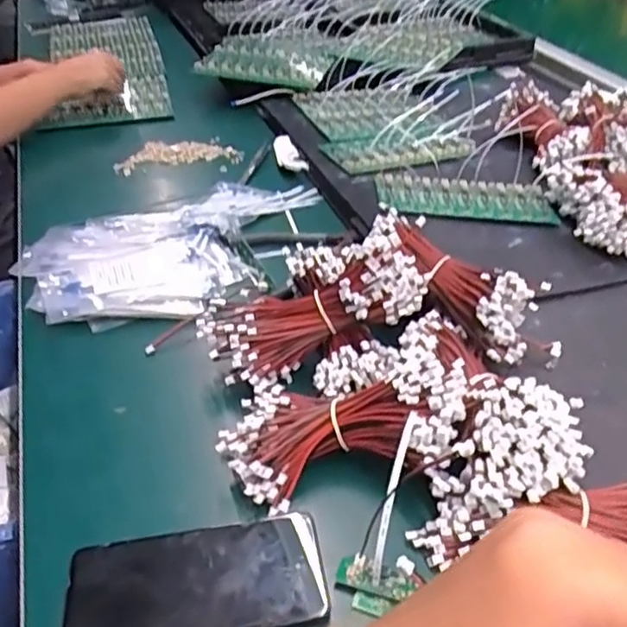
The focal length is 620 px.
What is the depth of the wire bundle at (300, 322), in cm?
52.0
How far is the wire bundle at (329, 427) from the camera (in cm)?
45.6
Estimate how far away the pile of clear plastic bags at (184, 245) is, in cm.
66.5
